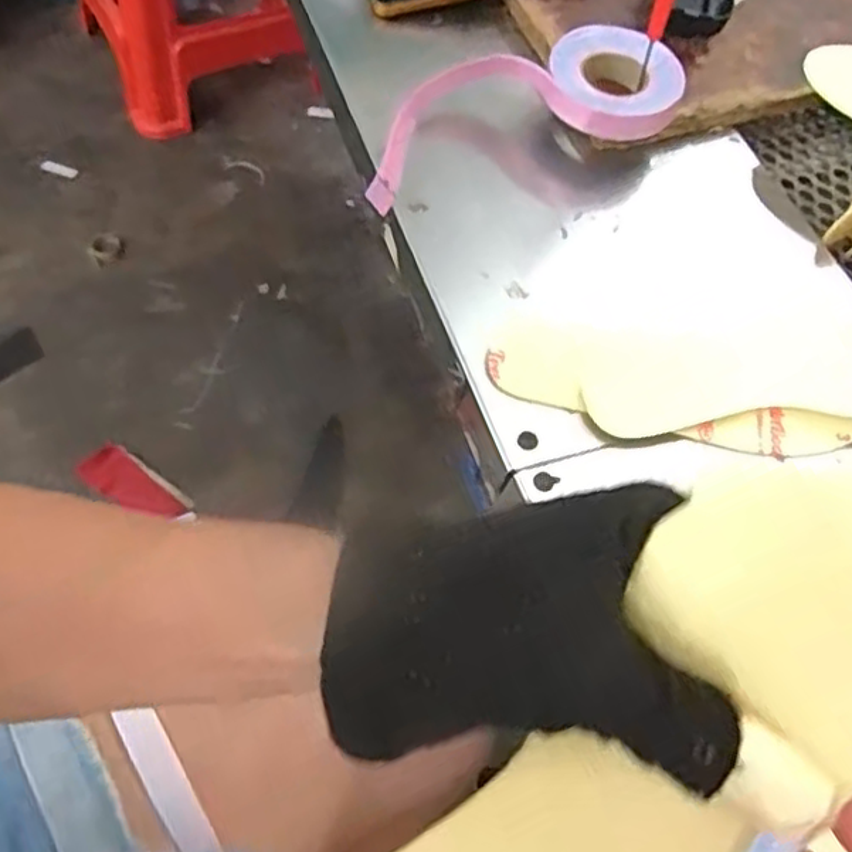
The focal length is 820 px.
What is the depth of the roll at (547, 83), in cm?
49.2
